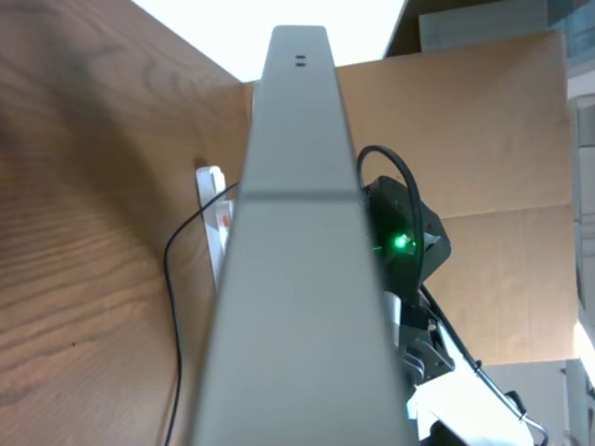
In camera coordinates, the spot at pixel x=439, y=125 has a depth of 988 mm.
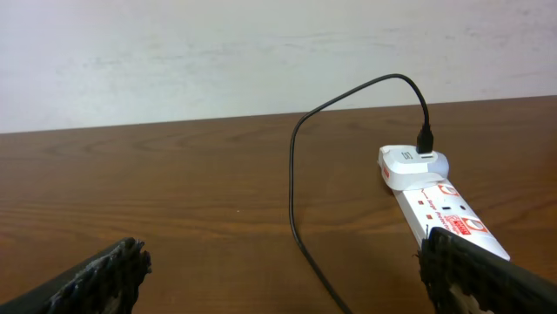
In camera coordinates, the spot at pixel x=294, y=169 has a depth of 424 mm.
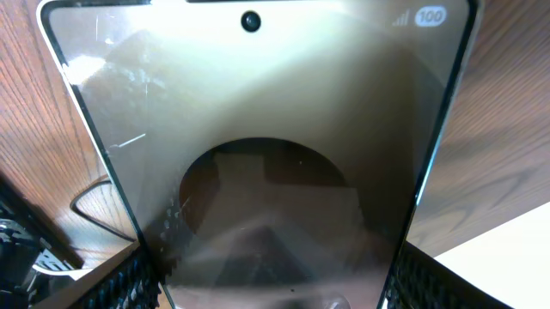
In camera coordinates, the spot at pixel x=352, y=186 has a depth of 79 mm.
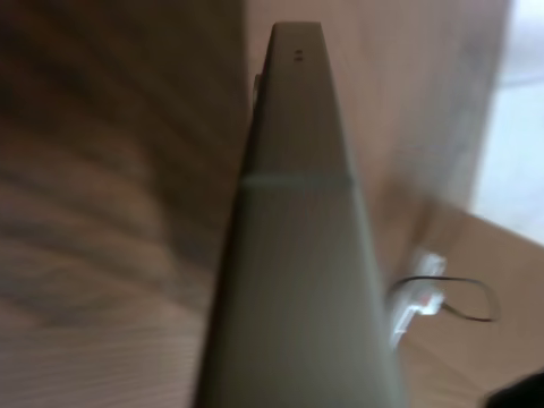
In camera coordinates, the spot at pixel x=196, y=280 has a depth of 149 mm.
